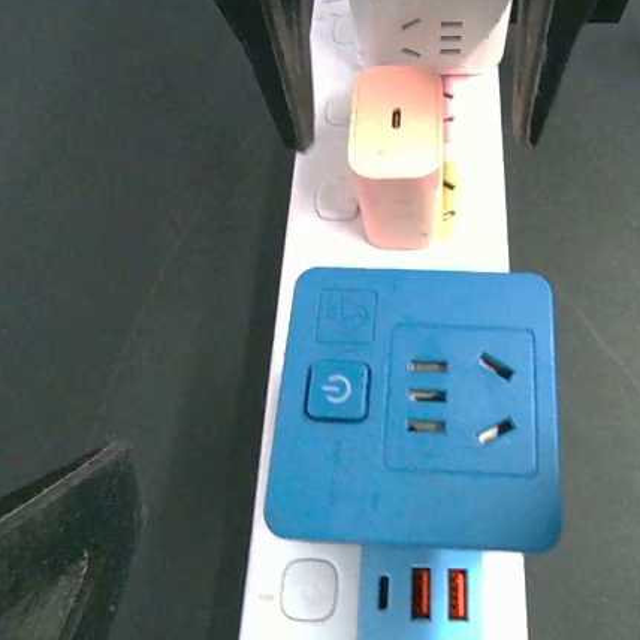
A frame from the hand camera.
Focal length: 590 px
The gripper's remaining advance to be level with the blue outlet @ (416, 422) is 1.0in.
